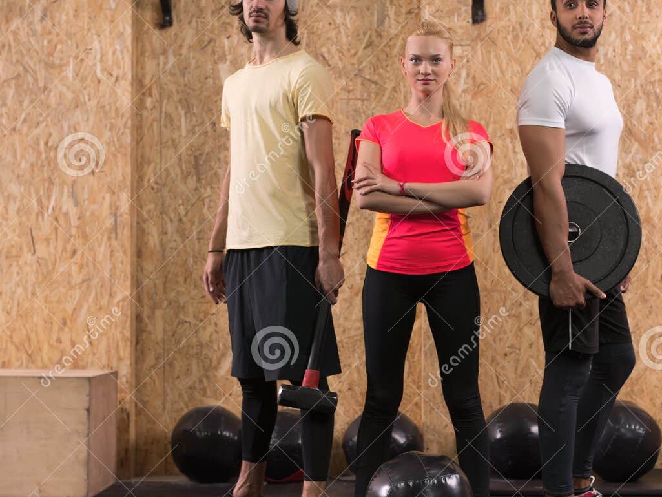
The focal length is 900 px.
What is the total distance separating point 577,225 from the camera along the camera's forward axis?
2.49 meters

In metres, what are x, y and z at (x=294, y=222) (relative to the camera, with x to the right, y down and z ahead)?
(-0.10, -0.07, 2.56)

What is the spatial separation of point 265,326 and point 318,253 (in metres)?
0.25

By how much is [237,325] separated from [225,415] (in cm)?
104

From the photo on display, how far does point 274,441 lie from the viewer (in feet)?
11.3

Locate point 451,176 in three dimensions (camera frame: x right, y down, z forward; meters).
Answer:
(0.32, -0.19, 2.37)

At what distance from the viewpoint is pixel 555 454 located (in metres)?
2.46

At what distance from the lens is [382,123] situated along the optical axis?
2.43 meters

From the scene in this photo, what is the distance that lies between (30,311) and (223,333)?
2.64 feet

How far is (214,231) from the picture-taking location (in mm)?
2788

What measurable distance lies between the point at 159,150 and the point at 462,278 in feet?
6.45

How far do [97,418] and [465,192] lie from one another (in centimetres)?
185

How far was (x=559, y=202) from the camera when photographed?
2.43 m

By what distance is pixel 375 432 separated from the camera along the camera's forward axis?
2402 millimetres

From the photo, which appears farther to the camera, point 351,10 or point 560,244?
point 351,10

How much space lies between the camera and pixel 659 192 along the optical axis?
3684 mm

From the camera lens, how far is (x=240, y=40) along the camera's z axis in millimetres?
3917

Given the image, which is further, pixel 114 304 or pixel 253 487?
pixel 114 304

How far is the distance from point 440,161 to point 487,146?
0.15 metres

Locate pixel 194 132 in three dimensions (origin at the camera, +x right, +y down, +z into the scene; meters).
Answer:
(-0.58, -0.50, 3.91)

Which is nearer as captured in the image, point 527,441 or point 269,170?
point 269,170
